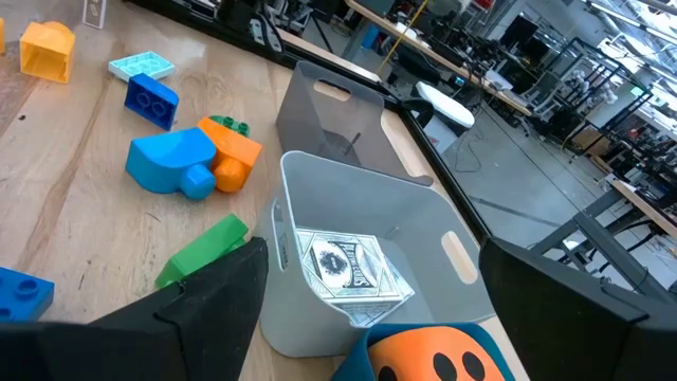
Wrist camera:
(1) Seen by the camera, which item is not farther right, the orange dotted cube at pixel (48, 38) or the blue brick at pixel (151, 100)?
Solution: the orange dotted cube
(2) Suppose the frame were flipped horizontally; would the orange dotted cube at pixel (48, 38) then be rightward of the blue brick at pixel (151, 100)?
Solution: yes
